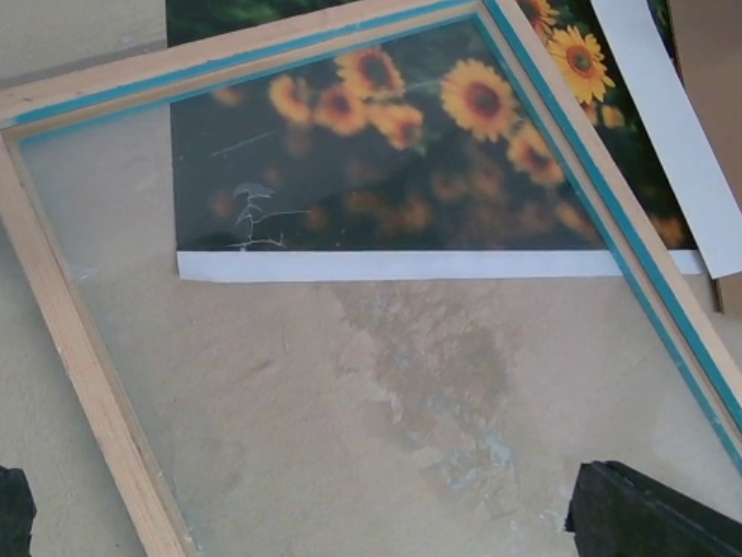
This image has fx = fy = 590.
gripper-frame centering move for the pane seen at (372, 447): right: 3.7 cm, down: 12.4 cm
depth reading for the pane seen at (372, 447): 29.1 cm
